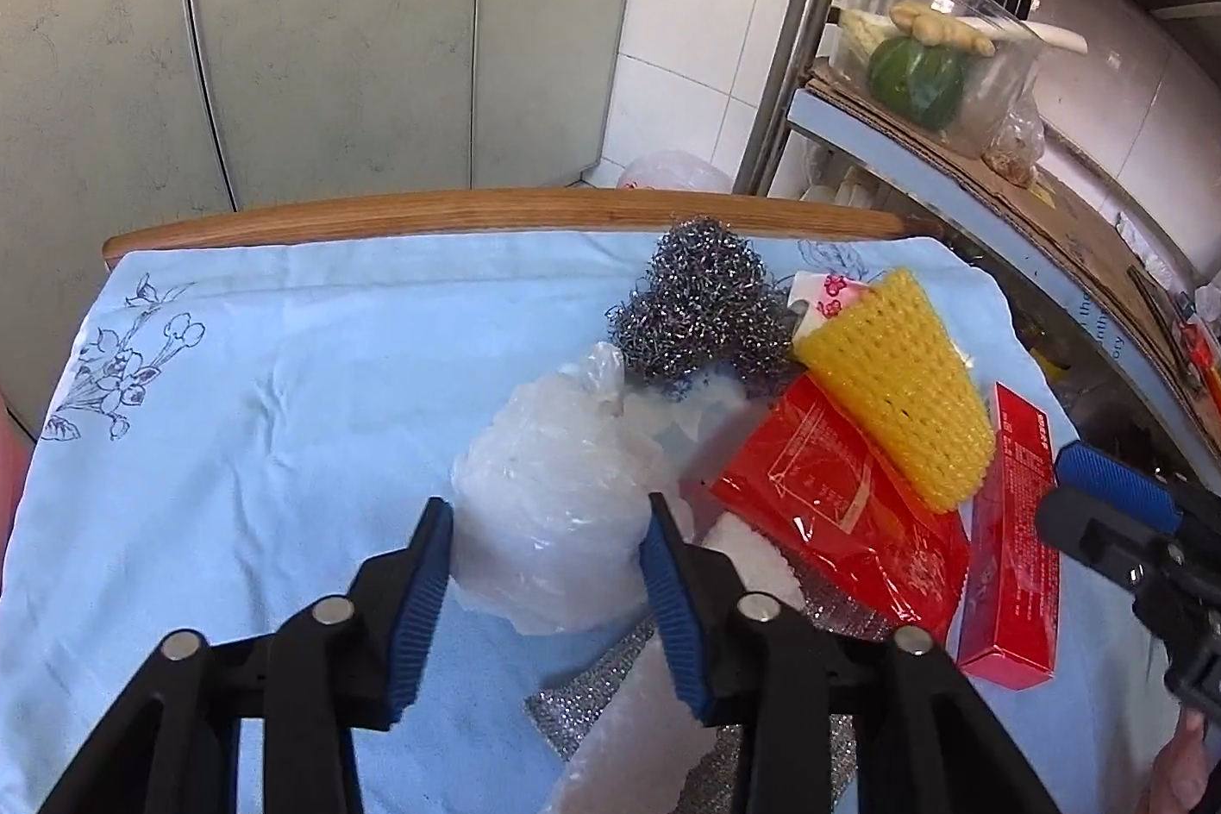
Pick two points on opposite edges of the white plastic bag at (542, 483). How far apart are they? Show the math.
Actual span ≈ 5.8 cm
Endpoints: (506, 405), (606, 622)
Span in pixels = √((606 - 506)² + (622 - 405)²) = 239 px
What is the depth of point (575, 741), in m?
0.114
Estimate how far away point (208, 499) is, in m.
0.144
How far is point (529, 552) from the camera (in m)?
0.109
